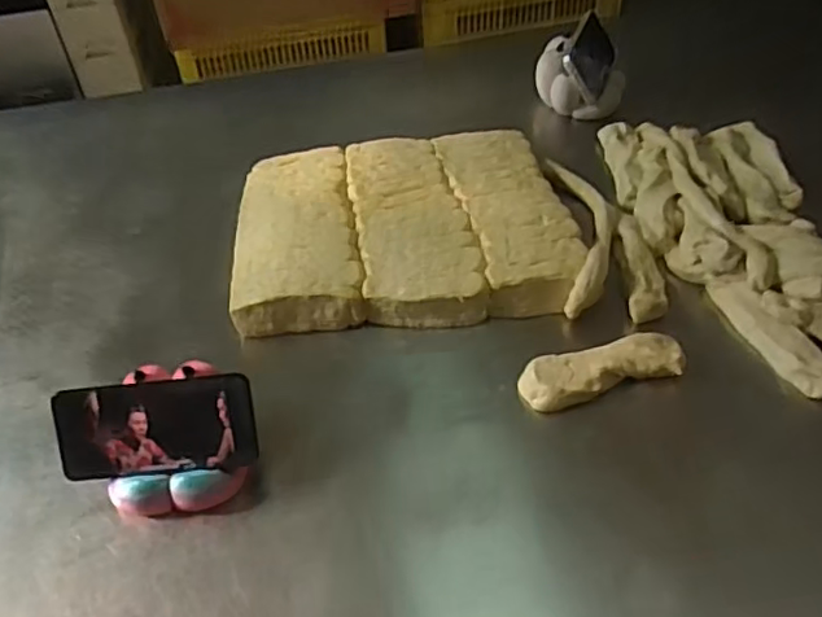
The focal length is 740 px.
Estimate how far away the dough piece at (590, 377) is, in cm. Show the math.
Edge pixels: (517, 392), (683, 351)
Real size across the view ≈ 15.0 cm
Apparent size = √((683 − 517)² + (392 − 351)²) = 171 px
Depth = focal length × real size / apparent size = 740 × 15.0 / 171 = 64.9 cm
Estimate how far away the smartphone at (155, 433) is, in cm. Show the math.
Edge pixels: (57, 440), (255, 419)
Real size across the view ≈ 15.9 cm
Apparent size = √((255 − 57)² + (440 − 419)²) = 199 px
Depth = focal length × real size / apparent size = 740 × 15.9 / 199 = 59.1 cm
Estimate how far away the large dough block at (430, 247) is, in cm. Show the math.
Edge pixels: (231, 274), (589, 247)
Real size across the view ≈ 39.4 cm
Apparent size = √((589 − 231)² + (274 − 247)²) = 359 px
Depth = focal length × real size / apparent size = 740 × 39.4 / 359 = 81.2 cm
